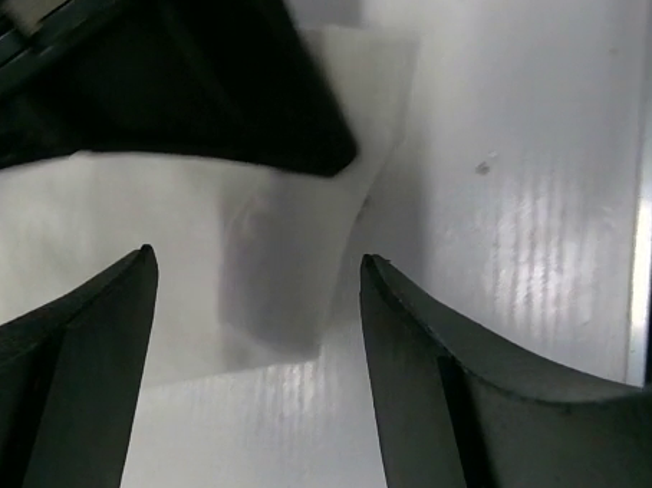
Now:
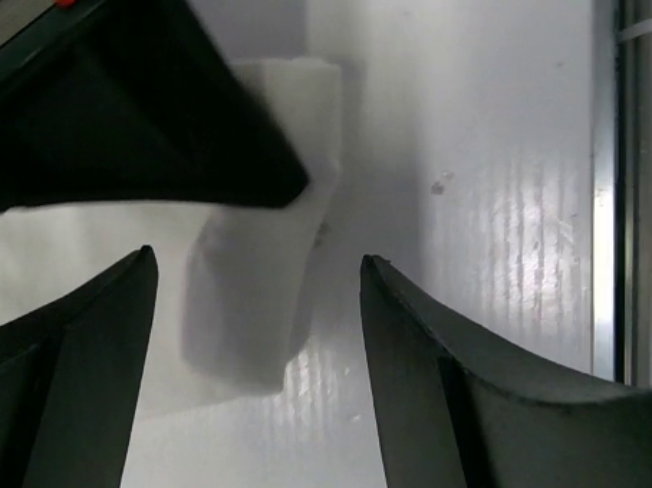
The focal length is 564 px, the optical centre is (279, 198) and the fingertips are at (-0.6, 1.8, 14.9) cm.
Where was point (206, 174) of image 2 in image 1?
[261, 136]
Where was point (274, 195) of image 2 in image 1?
[323, 163]
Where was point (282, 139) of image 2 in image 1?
[336, 108]
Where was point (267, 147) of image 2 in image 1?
[325, 112]
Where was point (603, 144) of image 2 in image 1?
[649, 133]
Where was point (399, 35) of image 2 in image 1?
[453, 15]
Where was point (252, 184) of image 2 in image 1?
[307, 148]
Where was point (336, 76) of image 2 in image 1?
[398, 48]
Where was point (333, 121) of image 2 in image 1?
[390, 92]
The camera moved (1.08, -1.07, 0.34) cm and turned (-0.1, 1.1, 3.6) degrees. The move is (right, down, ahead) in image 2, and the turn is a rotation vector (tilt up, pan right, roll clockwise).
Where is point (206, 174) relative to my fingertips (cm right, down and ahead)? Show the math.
Same point in image 1: (261, 136)
Lens distortion: small
Without the rotation = (261, 136) rotated by (0.1, -1.1, -3.6) degrees = (246, 137)
Shift in x = 246 − 206 = 40 px
Pixels from centre = 246 − 279 = -33 px
Depth = (focal length × move right − pixels from centre × move ahead) ÷ shift = (564 × 1.08 − (-33) × 0.34) ÷ 40 = (609.12 − (-11.22)) ÷ 40 = 620.34 ÷ 40 = 15.5 cm
Right of the camera = (x − centre x) × depth ÷ focal length = (206 − 279) × 15.5 ÷ 564 = -2.0 cm
Down from the camera = (y − centre y) × depth ÷ focal length = (174 − 198) × 15.5 ÷ 564 = -0.7 cm
Offset = (right, down, depth) − fingertips = (-2.0, -0.7, 15.5) − (-0.6, 1.8, 14.9) = (-1.4, -2.5, 0.6) cm
If I closed now, would that point be between the fingertips? no
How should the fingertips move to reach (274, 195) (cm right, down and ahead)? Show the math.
Same point in image 1: (323, 163)
Lens distortion: small
Without the rotation = (323, 163) rotated by (0.1, -1.1, -3.6) degrees = (310, 160)
Shift in x = 310 − 274 = 36 px
Pixels from centre = 310 − 279 = 31 px
Depth = (focal length × move right − pixels from centre × move ahead) ÷ shift = (564 × 1.08 − 31 × 0.34) ÷ 36 = (609.12 − 10.54) ÷ 36 = 598.58 ÷ 36 = 16.6 cm
Right of the camera = (x − centre x) × depth ÷ focal length = (274 − 279) × 16.6 ÷ 564 = -0.1 cm
Down from the camera = (y − centre y) × depth ÷ focal length = (195 − 198) × 16.6 ÷ 564 = -0.1 cm
Offset = (right, down, depth) − fingertips = (-0.1, -0.1, 16.6) − (-0.6, 1.8, 14.9) = (0.5, -1.9, 1.7) cm
If I closed now, would that point be between the fingertips? no
